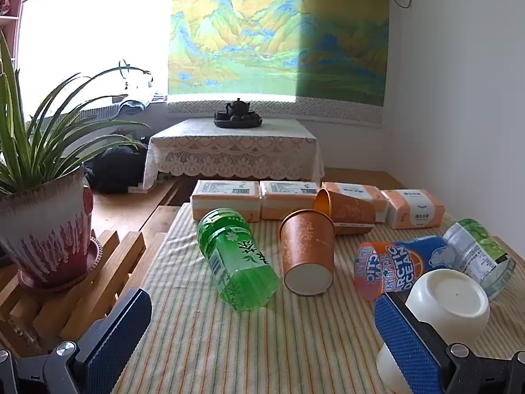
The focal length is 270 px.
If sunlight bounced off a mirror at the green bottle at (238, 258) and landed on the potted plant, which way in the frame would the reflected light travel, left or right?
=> left
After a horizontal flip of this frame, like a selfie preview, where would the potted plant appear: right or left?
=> right
